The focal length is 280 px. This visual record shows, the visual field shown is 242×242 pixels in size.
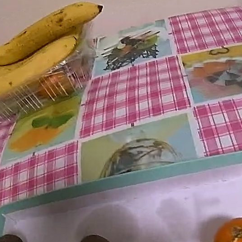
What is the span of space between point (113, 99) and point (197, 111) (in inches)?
4.27

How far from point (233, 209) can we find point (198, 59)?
21.7cm

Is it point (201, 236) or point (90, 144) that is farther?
point (90, 144)

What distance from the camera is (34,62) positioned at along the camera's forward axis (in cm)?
36.2

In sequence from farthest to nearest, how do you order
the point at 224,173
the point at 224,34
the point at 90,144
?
the point at 224,34
the point at 90,144
the point at 224,173

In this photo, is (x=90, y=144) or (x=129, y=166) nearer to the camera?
(x=129, y=166)

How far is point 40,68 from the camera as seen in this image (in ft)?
1.177

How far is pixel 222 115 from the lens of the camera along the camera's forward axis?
0.257 metres

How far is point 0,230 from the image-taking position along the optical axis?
0.251m

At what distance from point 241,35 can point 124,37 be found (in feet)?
0.608

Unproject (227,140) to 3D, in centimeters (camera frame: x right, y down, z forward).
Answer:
(9.5, 1.7, 23.7)

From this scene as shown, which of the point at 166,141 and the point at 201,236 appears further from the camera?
the point at 166,141

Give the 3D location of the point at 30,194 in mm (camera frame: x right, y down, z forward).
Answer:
(-103, 72, 288)

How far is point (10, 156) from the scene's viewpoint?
1.118 ft

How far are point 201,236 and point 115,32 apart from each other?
1.264 ft

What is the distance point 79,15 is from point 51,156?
18.6 cm

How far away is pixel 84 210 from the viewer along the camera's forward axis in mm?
246

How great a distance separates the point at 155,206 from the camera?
0.223 meters

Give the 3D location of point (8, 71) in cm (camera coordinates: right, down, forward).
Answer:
(-16.5, -7.7, 37.4)

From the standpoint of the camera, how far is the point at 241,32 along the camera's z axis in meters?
0.367

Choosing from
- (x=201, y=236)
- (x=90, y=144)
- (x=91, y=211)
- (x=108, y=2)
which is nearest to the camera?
(x=201, y=236)

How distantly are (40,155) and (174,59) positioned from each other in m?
0.208

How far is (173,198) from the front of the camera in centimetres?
22.1
